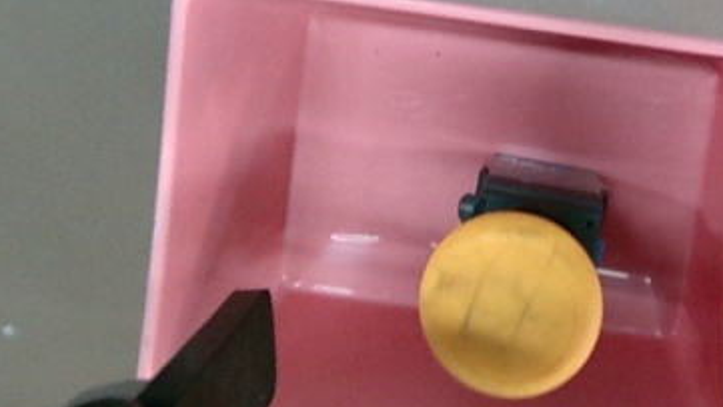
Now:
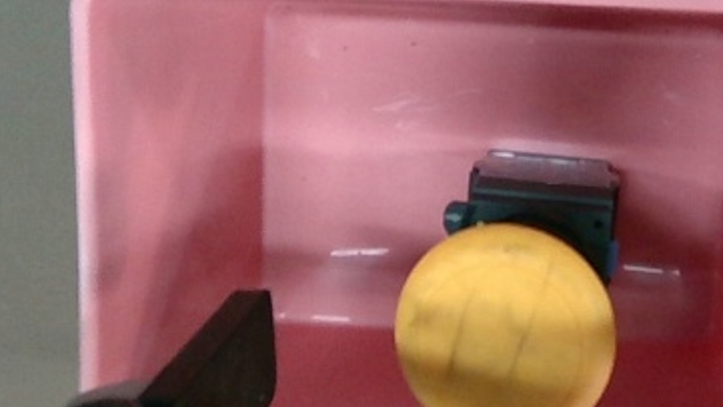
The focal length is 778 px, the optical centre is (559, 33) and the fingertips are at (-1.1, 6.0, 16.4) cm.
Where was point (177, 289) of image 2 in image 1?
[220, 252]
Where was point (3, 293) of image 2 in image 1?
[44, 247]
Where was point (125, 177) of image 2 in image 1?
[195, 152]
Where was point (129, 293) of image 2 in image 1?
[187, 253]
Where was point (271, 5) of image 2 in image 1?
[316, 9]
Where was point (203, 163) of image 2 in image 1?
[250, 143]
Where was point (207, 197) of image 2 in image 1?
[250, 174]
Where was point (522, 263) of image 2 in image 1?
[531, 245]
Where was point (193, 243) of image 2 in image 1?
[236, 213]
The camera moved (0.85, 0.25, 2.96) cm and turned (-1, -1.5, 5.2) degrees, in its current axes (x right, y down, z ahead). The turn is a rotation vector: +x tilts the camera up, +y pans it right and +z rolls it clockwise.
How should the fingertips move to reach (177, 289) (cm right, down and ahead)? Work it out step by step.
Same point in image 1: (220, 252)
Lens distortion: small
Corrected for the turn = (220, 252) rotated by (1, 1.5, -5.2) degrees = (266, 264)
Shift in x = 266 - 177 = 89 px
Pixels from centre = 266 - 559 = -293 px
Depth = (focal length * move right - pixels from centre * move ahead) / shift = (778 * 0.85 - (-293) * 2.96) / 89 = (661.3 - (-867.28)) / 89 = 1528.58 / 89 = 17.2 cm
Right of the camera ~ -8.6 cm
Down from the camera ~ 5.7 cm
Offset = (right, down, depth) - fingertips = (-8.6, 5.7, 17.2) - (-1.1, 6.0, 16.4) = (-7.5, -0.3, 0.8) cm
Between the fingers? no
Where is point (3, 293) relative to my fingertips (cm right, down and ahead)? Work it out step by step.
Same point in image 1: (44, 247)
Lens distortion: small
Corrected for the turn = (44, 247) rotated by (1, 1.5, -5.2) degrees = (96, 273)
Shift in x = 96 - 3 = 93 px
Pixels from centre = 96 - 559 = -463 px
Depth = (focal length * move right - pixels from centre * move ahead) / shift = (778 * 0.85 - (-463) * 2.96) / 93 = (661.3 - (-1370.48)) / 93 = 2031.78 / 93 = 21.8 cm
Right of the camera ~ -15.8 cm
Down from the camera ~ 7.4 cm
Offset = (right, down, depth) - fingertips = (-15.8, 7.4, 21.8) - (-1.1, 6.0, 16.4) = (-14.7, 1.4, 5.4) cm
Between the fingers? no
